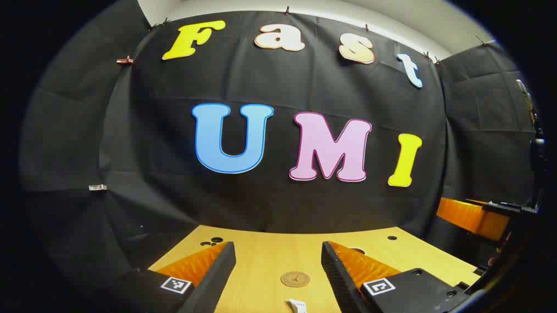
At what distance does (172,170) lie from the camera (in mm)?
658

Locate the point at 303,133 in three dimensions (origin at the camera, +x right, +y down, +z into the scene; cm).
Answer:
(9.8, -10.8, 70.1)

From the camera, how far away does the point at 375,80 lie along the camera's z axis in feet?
2.349

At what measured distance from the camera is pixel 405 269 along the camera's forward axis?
379mm

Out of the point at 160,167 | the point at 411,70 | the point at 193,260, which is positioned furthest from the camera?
the point at 411,70

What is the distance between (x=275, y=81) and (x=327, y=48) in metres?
0.371

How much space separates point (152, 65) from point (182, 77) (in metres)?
0.292

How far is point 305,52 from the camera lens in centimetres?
70.9

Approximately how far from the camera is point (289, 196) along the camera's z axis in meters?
0.717

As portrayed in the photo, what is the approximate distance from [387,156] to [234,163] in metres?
0.684

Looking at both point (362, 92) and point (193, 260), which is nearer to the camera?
point (193, 260)

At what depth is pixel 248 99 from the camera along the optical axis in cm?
68.4

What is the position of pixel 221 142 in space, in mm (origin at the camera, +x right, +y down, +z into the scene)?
(-226, -65, 674)

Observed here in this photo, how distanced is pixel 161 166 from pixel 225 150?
1.011 feet

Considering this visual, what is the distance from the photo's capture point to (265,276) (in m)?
0.416

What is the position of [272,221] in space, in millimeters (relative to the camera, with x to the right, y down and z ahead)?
(-29, 320, 722)

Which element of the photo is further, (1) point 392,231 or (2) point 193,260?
(1) point 392,231

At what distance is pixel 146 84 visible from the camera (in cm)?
65.3

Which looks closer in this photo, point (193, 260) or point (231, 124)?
point (193, 260)

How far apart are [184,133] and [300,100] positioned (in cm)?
50.7

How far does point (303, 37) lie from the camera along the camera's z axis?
2.355 ft

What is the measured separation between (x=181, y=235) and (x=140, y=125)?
0.620 metres

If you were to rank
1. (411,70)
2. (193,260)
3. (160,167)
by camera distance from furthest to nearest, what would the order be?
1. (411,70)
2. (160,167)
3. (193,260)
